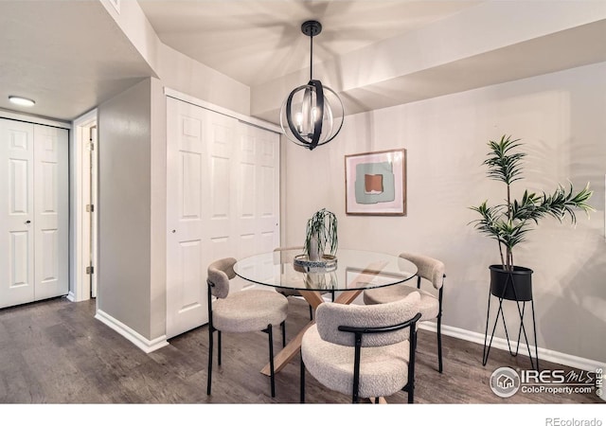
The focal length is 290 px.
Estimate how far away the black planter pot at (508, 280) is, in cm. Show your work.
Opposite edges: (489, 283), (532, 283)
Physical size ≈ 28.7 cm
Size in the image = 532 − 489 = 43 px
Depth = focal length × physical size / size in the image = 290 × 28.7 / 43 = 193.6 cm
